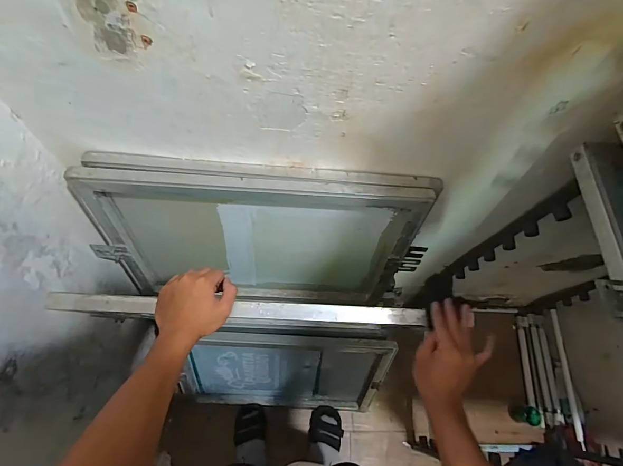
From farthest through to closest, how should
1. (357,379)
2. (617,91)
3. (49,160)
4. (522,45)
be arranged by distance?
1. (357,379)
2. (49,160)
3. (617,91)
4. (522,45)

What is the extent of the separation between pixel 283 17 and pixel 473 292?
4.278 ft

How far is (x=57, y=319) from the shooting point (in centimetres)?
65.4

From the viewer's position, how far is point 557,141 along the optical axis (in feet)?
1.80

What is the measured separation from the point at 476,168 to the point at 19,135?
790 mm

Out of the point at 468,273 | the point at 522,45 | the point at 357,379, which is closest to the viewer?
the point at 522,45

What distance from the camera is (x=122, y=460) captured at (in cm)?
32.1

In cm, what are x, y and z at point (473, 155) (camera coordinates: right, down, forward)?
(28.4, -13.6, 58.9)

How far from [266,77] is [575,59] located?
39.5 cm

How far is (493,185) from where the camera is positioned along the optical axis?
0.67 meters

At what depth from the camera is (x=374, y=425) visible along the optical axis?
4.146 ft

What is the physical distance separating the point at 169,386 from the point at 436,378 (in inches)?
14.17

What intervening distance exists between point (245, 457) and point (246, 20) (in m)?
1.26

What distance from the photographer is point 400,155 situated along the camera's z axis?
606 millimetres

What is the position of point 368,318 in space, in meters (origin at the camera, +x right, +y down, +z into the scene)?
(0.091, 0.136, 0.535)

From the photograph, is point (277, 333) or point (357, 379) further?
point (357, 379)

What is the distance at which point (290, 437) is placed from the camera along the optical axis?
1.26m

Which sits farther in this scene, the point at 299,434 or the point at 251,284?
the point at 299,434

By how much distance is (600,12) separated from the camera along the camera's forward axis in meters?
0.37

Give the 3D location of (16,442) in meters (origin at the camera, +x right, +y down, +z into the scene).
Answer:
(-0.495, 0.352, 0.562)

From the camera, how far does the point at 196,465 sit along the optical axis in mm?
1188

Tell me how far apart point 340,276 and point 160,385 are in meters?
0.61

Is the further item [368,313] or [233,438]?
[233,438]
